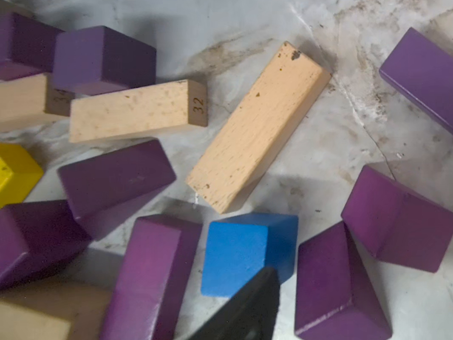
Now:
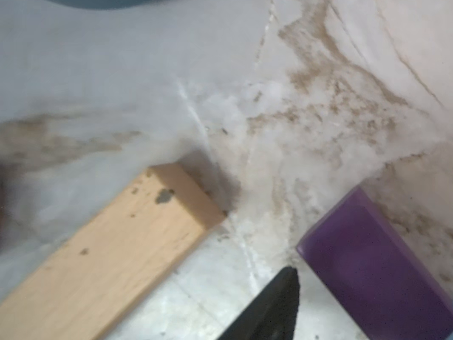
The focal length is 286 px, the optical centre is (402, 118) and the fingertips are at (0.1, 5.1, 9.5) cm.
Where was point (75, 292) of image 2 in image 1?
[256, 118]
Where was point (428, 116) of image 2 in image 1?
out of view
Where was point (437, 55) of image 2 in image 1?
out of view
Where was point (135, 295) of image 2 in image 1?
[288, 116]
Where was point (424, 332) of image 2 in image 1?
out of view
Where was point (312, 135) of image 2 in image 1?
[376, 15]
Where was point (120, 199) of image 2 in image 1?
[272, 61]
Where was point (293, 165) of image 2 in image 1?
[367, 36]
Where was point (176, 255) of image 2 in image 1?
[307, 88]
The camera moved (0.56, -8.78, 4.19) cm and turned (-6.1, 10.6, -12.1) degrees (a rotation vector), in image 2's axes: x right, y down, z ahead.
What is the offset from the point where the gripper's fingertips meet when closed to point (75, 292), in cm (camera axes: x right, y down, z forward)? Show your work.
Match in image 1: (256, 118)
Lens distortion: small
Corrected for the turn = (256, 118) rotated by (6.1, -10.6, 12.1) degrees = (187, 45)
Disparity in y = 45 − 292 = -247 px
Pixels from centre = 45 − 118 = -73 px
Depth = (focal length × move down − pixels from centre × move ahead) / disparity = (286 × (-8.78) − (-73) × 4.19) / (-247) = (-2511.08 − (-305.87)) / (-247) = -2205.21 / (-247) = 8.9 cm
Right of the camera ≈ -10.2 cm
Down from the camera ≈ 5.1 cm
Offset = (right, down, depth) − fingertips = (-10.2, 5.1, 8.9) − (0.1, 5.1, 9.5) = (-10.3, 0.0, -0.6) cm
If I closed now, would that point be between the fingertips? no
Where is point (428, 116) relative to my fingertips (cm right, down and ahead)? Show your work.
Match in image 1: out of view, so can't triangulate
Estimated depth ≈ 12.5 cm
Right of the camera = (x − centre x) × depth / focal length = (428 − 402) × 12.5 / 286 = 1.1 cm
Down from the camera = (y − centre y) × depth / focal length = (116 − 118) × 12.5 / 286 = -0.1 cm
Offset = (right, down, depth) − fingertips = (1.1, -0.1, 12.5) − (0.1, 5.1, 9.5) = (1.0, -5.2, 3.0) cm
If I closed now, would that point be between the fingertips? no
